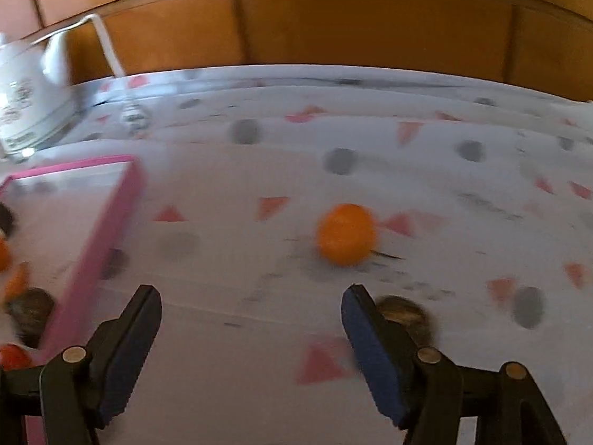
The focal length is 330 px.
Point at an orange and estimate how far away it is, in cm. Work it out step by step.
Location: (347, 234)
Endpoints: (346, 203), (346, 265)
Span in the image = 265 - 203 = 62 px
Physical span ≈ 3.9 cm
Distance from the camera = focal length · physical span / span in the image = 330 · 3.9 / 62 = 20.8 cm
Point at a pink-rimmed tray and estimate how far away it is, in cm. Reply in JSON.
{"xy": [71, 210], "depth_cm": 27.2}
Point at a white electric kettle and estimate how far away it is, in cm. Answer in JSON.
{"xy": [26, 102], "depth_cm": 35.7}
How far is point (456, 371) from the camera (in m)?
0.061
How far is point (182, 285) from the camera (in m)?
0.204
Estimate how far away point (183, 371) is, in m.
0.159
